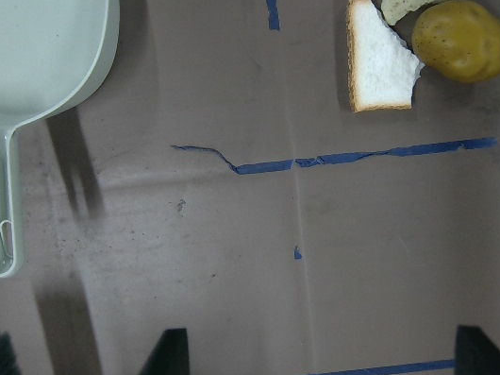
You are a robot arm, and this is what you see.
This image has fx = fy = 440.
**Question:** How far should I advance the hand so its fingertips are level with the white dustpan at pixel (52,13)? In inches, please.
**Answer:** 11.5

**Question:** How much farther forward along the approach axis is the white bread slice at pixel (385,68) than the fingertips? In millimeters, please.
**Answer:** 283

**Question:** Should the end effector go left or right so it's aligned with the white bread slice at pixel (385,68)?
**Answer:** right

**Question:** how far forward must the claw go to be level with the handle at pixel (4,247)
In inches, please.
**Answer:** 8.6

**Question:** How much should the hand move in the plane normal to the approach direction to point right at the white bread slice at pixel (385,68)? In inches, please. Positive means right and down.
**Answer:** (3.2, -5.3)

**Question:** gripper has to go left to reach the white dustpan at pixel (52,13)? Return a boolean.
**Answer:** true

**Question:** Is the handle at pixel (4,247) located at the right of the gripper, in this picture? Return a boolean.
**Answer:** false

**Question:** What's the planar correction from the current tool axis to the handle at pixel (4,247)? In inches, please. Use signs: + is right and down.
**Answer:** (-10.2, 1.0)

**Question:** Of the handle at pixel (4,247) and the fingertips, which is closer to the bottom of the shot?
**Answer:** the fingertips

